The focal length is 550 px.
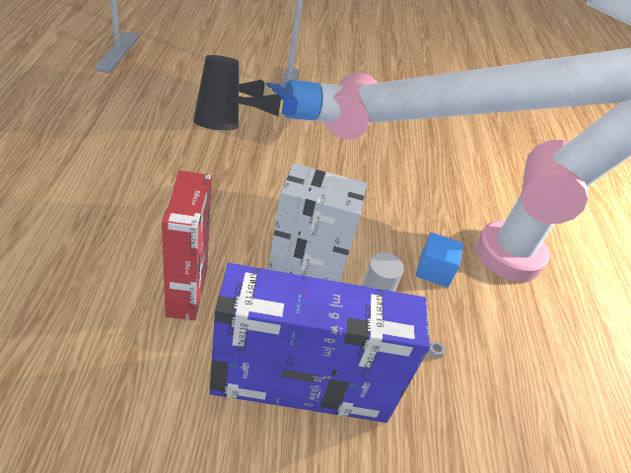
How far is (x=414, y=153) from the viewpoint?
107.5cm

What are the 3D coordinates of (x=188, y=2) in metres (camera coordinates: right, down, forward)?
(-0.313, -0.579, 1.367)

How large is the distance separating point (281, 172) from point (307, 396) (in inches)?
17.46

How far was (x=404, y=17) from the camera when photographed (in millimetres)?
1528

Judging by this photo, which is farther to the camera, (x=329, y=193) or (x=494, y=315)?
(x=494, y=315)

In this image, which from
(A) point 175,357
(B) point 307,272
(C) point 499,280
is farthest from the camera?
(C) point 499,280

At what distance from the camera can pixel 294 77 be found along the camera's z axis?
3.859 feet

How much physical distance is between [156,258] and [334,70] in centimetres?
67.7

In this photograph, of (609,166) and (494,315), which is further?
(494,315)

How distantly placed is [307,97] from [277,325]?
487 mm

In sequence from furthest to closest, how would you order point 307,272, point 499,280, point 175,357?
point 499,280 > point 307,272 > point 175,357

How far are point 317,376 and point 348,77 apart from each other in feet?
1.888

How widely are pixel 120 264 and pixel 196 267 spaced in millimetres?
177

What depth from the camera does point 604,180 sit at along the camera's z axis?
1.120 meters

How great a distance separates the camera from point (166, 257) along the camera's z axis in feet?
2.087

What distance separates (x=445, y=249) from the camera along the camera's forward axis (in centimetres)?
82.0

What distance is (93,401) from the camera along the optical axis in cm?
62.4

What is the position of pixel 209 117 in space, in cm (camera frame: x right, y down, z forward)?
(-16.8, -18.8, 87.5)

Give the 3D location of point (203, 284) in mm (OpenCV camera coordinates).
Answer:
(-154, 66, 760)

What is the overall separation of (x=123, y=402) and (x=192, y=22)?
96.6 centimetres

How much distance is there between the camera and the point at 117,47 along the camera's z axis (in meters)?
1.130

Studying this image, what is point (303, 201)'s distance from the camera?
0.694 metres
